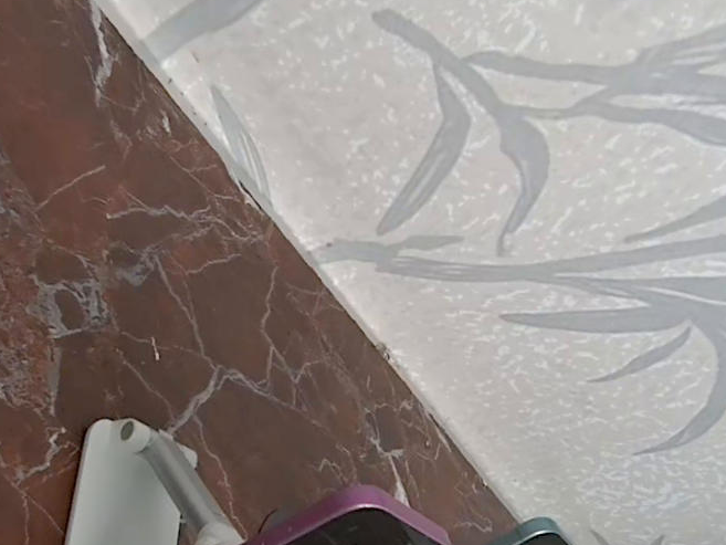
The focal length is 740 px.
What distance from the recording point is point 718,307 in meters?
0.63

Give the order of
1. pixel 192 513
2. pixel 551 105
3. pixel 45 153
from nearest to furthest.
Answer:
pixel 192 513 → pixel 45 153 → pixel 551 105

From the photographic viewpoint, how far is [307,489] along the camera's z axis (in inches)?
19.08

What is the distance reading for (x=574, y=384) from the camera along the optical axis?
71.1cm

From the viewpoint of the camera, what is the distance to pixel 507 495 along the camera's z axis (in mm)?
854

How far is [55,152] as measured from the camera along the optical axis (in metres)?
0.37

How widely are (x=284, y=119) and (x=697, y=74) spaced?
0.26 m

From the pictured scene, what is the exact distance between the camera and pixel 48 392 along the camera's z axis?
0.32 m

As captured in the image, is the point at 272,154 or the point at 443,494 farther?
the point at 443,494

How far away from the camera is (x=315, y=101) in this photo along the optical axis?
51.8 cm

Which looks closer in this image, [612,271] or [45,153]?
[45,153]

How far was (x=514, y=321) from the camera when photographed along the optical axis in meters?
0.66

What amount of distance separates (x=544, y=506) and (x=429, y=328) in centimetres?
31.3

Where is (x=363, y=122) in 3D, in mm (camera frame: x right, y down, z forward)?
(-4, -95, 528)

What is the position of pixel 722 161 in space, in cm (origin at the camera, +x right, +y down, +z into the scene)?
(22.9, -6.5, 53.8)

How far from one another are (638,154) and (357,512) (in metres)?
0.38

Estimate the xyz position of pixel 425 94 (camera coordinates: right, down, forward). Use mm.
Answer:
(37, -107, 512)

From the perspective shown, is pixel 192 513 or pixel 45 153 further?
pixel 45 153

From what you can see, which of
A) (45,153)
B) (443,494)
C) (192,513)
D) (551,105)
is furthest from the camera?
(443,494)

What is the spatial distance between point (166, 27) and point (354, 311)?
280mm

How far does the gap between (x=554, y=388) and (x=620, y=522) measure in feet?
0.80

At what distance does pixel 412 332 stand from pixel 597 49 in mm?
274

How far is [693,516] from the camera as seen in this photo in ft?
2.78
